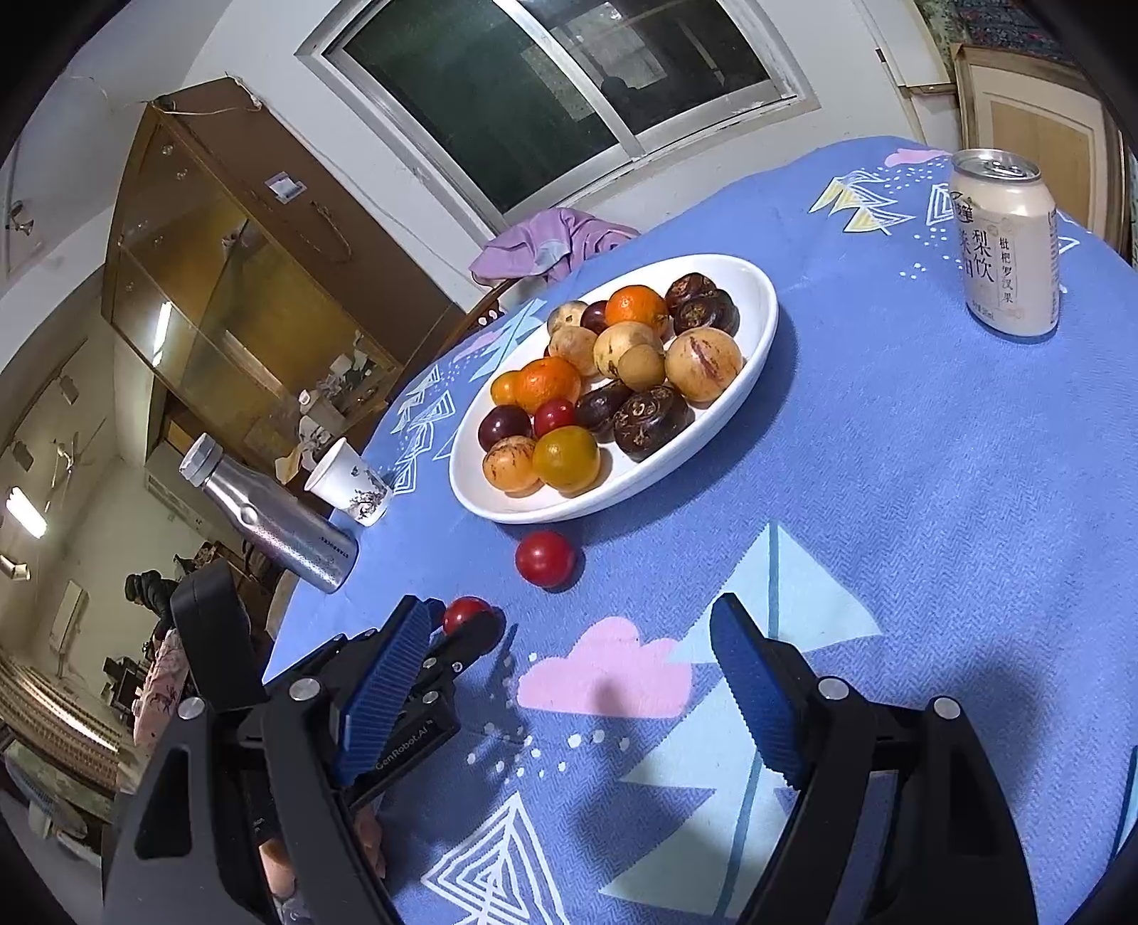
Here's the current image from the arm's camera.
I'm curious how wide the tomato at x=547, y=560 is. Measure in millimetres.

About 31 mm.

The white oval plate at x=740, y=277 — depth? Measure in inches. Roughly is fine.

It's about 10 in away.

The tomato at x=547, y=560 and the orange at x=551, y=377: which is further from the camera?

The more distant is the orange.

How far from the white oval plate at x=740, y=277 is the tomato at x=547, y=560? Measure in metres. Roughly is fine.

Best guess: 0.22 m.

